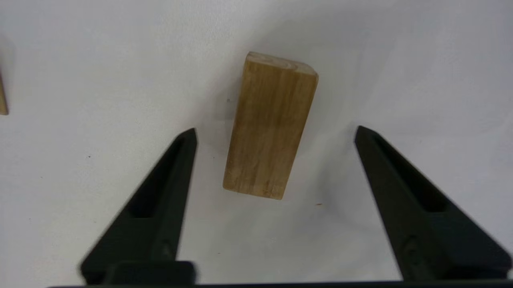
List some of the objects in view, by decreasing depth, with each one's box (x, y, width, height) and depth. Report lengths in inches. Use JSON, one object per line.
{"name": "wooden block", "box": [0, 76, 8, 39], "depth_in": 5.3}
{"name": "wooden block", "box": [223, 52, 95, 148], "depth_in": 4.1}

